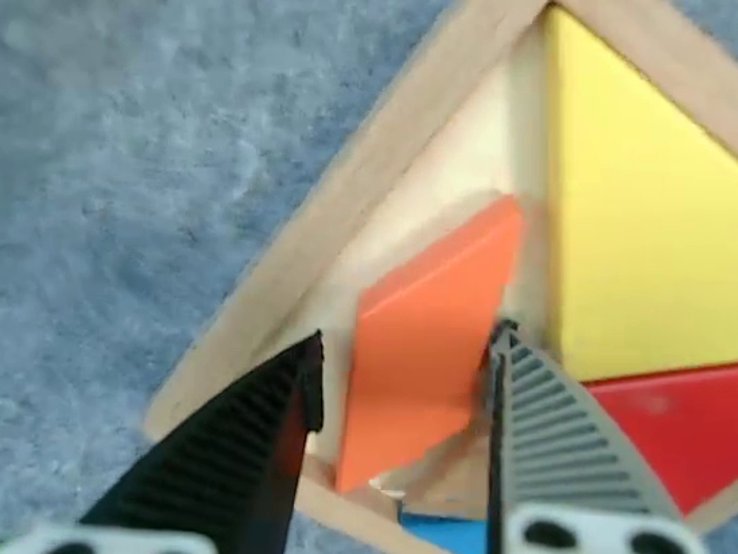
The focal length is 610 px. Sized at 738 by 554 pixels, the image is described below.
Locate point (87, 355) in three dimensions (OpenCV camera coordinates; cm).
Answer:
(-5.9, 1.6, 12.8)

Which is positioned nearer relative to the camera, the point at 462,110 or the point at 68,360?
the point at 462,110

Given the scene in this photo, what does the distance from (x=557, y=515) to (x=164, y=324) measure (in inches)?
3.27

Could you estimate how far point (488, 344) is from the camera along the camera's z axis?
0.117 metres

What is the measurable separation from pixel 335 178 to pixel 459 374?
4.6 centimetres

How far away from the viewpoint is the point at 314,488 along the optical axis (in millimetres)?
137

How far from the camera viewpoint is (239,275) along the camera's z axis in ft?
0.390

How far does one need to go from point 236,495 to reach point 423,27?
77mm

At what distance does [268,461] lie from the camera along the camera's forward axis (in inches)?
3.70

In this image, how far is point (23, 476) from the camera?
14.4 cm

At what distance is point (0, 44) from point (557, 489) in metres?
0.109

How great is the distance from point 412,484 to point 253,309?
0.194 ft

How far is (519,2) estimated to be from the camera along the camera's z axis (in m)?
0.090

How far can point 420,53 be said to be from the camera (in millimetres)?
95

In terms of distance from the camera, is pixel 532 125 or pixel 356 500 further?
pixel 356 500

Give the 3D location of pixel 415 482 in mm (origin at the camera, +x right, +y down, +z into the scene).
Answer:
(11, 47, 141)

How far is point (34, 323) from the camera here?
124mm

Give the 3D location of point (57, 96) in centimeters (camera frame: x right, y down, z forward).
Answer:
(-5.3, -3.1, 10.3)

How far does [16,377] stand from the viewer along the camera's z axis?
13.0cm

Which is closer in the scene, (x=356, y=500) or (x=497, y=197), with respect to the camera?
(x=497, y=197)

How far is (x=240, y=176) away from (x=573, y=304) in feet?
0.210
